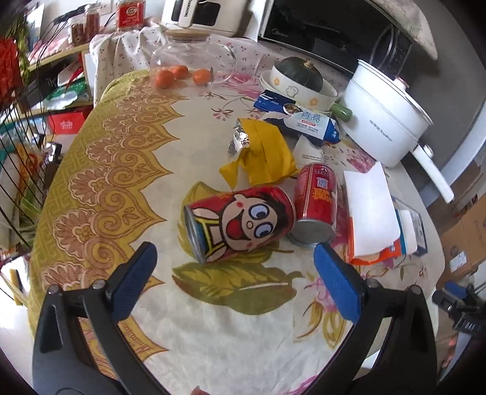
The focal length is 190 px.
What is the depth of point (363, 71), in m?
0.258
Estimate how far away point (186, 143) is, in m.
0.234
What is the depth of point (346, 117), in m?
0.295
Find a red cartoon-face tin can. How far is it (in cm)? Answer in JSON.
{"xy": [240, 223], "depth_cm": 13.0}
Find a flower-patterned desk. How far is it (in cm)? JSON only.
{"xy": [212, 319], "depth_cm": 12.6}
